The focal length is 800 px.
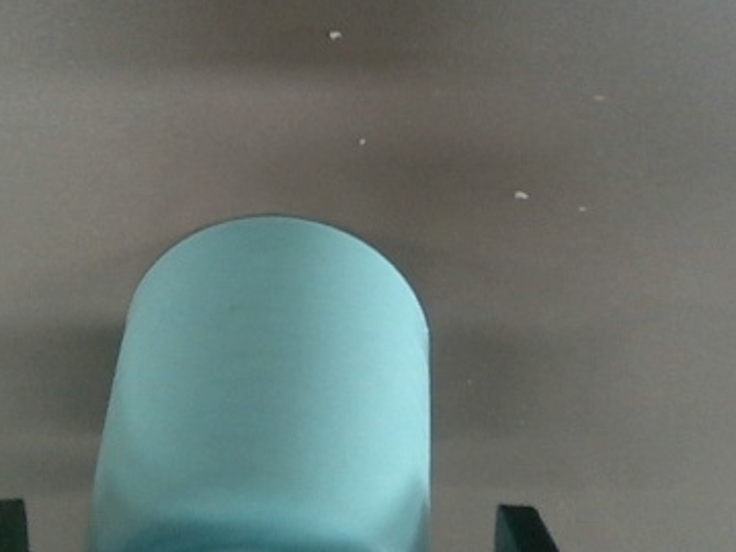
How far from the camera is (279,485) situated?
0.388ft

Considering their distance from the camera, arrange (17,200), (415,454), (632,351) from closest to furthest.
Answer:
1. (415,454)
2. (17,200)
3. (632,351)

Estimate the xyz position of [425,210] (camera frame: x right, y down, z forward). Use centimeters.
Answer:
(1.3, -1.5, 17.9)

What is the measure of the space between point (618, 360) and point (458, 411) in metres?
0.042

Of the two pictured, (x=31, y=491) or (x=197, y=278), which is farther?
(x=31, y=491)

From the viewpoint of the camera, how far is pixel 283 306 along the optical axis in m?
0.155

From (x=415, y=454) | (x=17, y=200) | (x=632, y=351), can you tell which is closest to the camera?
(x=415, y=454)

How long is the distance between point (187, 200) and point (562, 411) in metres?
0.109

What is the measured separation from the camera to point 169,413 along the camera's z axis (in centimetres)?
13.3

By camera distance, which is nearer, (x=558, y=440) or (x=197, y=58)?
(x=197, y=58)

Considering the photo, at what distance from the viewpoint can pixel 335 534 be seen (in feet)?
0.382

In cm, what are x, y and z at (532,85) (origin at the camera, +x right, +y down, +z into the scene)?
(3.4, -4.0, 16.7)

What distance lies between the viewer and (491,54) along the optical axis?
163 millimetres

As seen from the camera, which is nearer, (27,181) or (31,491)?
(27,181)

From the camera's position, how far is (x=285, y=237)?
17.5cm

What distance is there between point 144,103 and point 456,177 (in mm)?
69

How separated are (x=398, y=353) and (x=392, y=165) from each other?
41mm

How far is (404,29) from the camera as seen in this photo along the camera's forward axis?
160mm

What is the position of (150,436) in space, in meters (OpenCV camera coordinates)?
(-0.036, 0.026, 0.131)

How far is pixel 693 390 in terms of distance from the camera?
8.15 inches

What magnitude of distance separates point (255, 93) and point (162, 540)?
92 millimetres

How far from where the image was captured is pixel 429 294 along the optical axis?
19.0 cm
